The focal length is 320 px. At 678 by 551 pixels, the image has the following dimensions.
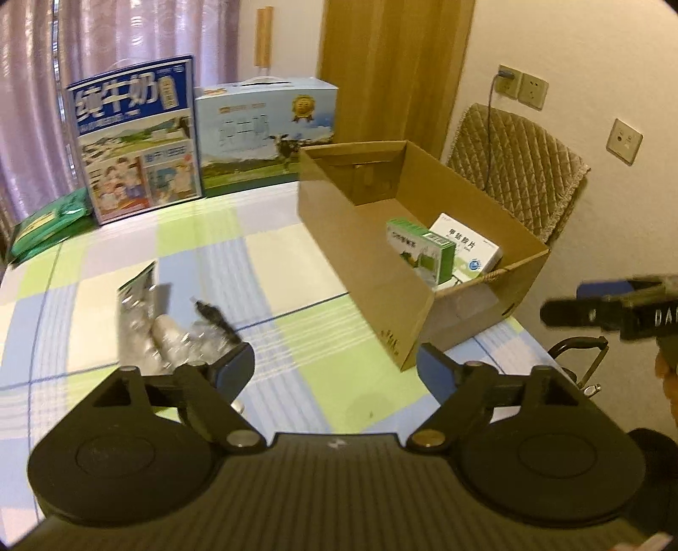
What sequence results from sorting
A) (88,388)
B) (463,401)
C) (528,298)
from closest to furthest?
(463,401), (88,388), (528,298)

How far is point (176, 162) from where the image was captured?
19.42 inches

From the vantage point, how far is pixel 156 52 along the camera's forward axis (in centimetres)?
93.0

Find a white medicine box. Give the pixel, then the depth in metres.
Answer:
(466,247), 0.431 metres

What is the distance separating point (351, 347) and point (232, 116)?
433mm

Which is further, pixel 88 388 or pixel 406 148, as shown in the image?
pixel 406 148

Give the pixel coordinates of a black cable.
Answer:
(216,320)

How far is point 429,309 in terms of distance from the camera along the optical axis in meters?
0.272

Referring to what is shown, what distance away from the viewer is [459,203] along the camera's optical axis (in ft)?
1.547

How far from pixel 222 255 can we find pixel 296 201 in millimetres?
197

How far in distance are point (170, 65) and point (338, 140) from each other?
1.628ft

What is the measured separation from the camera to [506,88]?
0.712 metres

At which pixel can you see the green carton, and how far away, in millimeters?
(420, 249), 423 millimeters

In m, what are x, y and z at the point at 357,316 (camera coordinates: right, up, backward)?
(0.027, -0.057, -0.405)

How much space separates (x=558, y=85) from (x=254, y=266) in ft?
2.814

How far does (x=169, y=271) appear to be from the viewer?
424 millimetres

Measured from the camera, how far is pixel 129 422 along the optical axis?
57mm

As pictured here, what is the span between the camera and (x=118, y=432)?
0.172ft

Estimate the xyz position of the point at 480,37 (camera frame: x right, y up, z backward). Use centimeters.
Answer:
(44.1, 72.1, -70.1)

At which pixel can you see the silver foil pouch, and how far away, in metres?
(138, 313), 0.293 metres

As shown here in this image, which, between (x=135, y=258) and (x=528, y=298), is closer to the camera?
(x=135, y=258)
